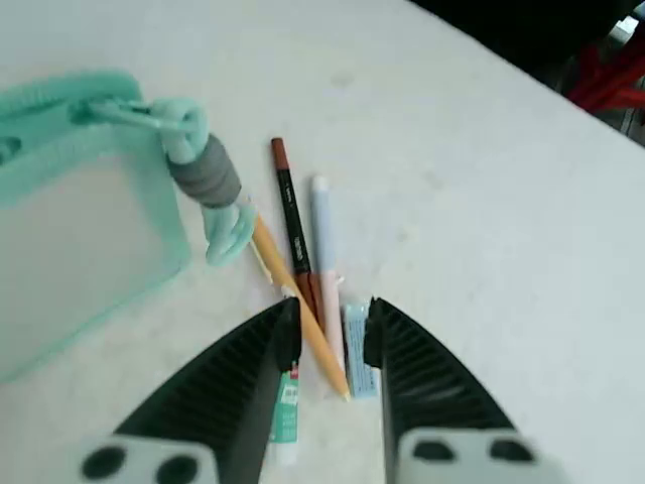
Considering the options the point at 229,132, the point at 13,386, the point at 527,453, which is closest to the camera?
the point at 527,453

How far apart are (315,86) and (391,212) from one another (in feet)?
0.385

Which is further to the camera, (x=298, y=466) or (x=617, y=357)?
(x=617, y=357)

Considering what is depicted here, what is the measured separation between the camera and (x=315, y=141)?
0.347 meters

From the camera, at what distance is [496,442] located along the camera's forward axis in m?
0.082

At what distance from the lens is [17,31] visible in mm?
322

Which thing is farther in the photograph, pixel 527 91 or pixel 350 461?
pixel 527 91

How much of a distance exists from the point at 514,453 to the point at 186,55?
0.349 m

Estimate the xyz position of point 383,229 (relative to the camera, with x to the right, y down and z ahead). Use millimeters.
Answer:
(38, -10, 340)

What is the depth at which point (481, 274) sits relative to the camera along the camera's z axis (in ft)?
1.143

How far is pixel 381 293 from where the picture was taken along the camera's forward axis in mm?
327

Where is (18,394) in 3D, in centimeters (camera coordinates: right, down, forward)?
(-18.3, 8.9, 26.4)

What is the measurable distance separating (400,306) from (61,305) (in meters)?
0.219

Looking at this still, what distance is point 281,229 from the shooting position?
12.70 inches

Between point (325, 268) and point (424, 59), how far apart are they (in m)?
0.206

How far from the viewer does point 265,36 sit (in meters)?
0.363

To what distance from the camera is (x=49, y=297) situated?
272 mm
